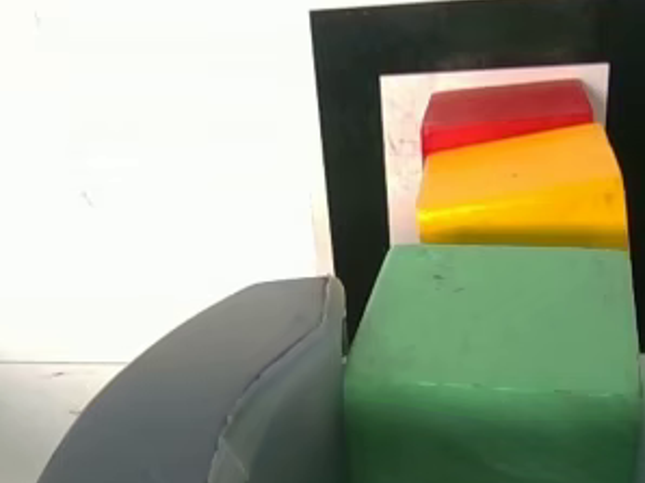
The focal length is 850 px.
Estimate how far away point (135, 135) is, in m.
0.253
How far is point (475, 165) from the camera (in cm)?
18.5
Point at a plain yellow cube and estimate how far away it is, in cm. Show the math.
Position in the image: (542, 189)
Edge pixels: (420, 186), (622, 186)
Size in pixels = 622 - 420 = 202 px
True size ~ 4.1 cm
Depth = focal length * true size / size in pixels = 850 * 4.1 / 202 = 17.3 cm
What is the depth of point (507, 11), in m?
0.221
